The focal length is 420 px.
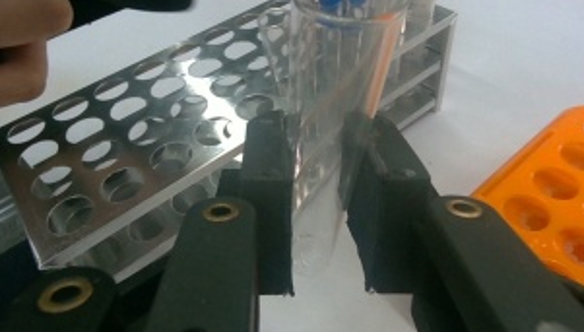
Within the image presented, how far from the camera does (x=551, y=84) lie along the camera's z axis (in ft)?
0.976

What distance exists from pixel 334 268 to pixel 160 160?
0.104m

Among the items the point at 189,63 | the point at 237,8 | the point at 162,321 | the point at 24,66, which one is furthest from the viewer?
the point at 237,8

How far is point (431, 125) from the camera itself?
0.927 ft

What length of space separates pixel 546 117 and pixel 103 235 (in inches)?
10.68

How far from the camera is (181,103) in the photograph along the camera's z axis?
0.692 feet

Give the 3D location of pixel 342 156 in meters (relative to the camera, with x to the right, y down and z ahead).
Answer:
(0.010, -0.002, 0.080)

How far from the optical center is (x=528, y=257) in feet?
0.204

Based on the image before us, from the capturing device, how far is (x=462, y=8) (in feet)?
1.241

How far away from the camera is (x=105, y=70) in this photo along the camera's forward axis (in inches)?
14.35

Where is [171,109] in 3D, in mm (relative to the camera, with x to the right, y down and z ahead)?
(-60, -28, 209)

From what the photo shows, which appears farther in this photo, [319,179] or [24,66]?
[24,66]

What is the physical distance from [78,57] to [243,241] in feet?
1.277

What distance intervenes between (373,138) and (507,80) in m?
0.263

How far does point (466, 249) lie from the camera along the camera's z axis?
64mm

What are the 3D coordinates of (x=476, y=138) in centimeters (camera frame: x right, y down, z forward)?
(11.8, -1.8, 27.1)

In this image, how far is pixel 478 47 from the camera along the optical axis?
0.336 meters

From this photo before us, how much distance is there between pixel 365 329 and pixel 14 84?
0.585 feet

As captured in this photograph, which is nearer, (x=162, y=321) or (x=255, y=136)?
(x=162, y=321)

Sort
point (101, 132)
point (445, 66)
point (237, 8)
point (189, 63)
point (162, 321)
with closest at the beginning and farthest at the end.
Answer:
point (162, 321) < point (101, 132) < point (189, 63) < point (445, 66) < point (237, 8)

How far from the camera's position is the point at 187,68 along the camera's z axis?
9.08 inches

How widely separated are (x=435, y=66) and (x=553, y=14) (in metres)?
0.179

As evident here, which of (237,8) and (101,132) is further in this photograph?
(237,8)
